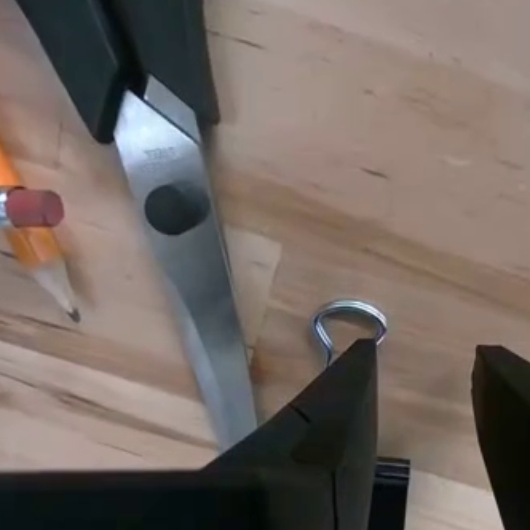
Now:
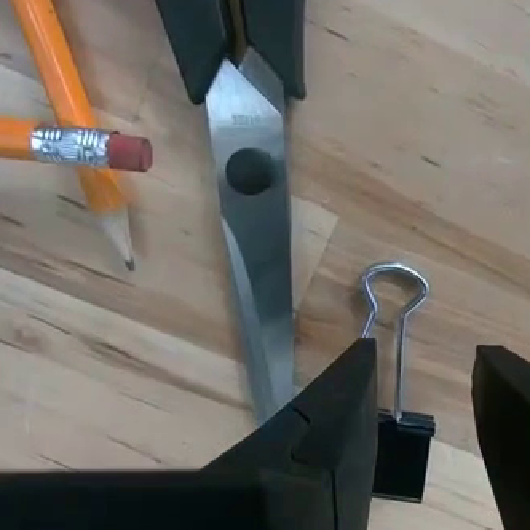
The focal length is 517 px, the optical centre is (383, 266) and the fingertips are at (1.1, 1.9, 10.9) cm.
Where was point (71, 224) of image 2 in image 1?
[17, 279]
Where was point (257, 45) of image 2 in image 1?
[153, 70]
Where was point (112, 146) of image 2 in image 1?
[11, 204]
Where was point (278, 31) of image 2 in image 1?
[172, 50]
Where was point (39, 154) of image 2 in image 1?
out of view
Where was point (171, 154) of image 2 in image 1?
[99, 197]
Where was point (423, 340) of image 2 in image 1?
[397, 369]
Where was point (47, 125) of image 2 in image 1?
out of view
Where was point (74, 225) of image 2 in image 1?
[20, 280]
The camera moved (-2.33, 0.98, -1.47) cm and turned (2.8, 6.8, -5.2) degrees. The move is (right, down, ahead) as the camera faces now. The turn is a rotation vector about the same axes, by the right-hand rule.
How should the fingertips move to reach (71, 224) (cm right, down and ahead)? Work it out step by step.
Same point in image 1: (17, 279)
Lens distortion: small
With the camera's turn undone = (17, 279) rotated by (-2.8, -6.8, 5.2) degrees = (-85, 267)
Shift in x = -85 - 71 = -156 px
Pixels from centre = -85 - 383 = -468 px
Depth = (focal length * move right - pixels from centre * move ahead) / shift = (517 * (-2.33) - (-468) * (-1.47)) / (-156) = (-1204.61 - 687.96) / (-156) = -1892.57 / (-156) = 12.1 cm
Right of the camera = (x - centre x) * depth / focal length = (71 - 383) * 12.1 / 517 = -7.3 cm
Down from the camera = (y - centre y) * depth / focal length = (224 - 266) * 12.1 / 517 = -1.0 cm
Offset = (right, down, depth) - fingertips = (-7.3, -1.0, 12.1) - (1.1, 1.9, 10.9) = (-8.4, -2.9, 1.2) cm
Between the fingers? no
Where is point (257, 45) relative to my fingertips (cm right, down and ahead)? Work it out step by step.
Same point in image 1: (153, 70)
Lens distortion: small
With the camera's turn undone = (153, 70) rotated by (-2.8, -6.8, 5.2) degrees = (99, 64)
Shift in x = 99 - 257 = -158 px
Pixels from centre = 99 - 383 = -284 px
Depth = (focal length * move right - pixels from centre * move ahead) / shift = (517 * (-2.33) - (-284) * (-1.47)) / (-158) = (-1204.61 - 417.48) / (-158) = -1622.09 / (-158) = 10.3 cm
Right of the camera = (x - centre x) * depth / focal length = (257 - 383) * 10.3 / 517 = -2.5 cm
Down from the camera = (y - centre y) * depth / focal length = (45 - 266) * 10.3 / 517 = -4.4 cm
Offset = (right, down, depth) - fingertips = (-2.5, -4.4, 10.3) - (1.1, 1.9, 10.9) = (-3.6, -6.3, -0.6) cm
Between the fingers? no
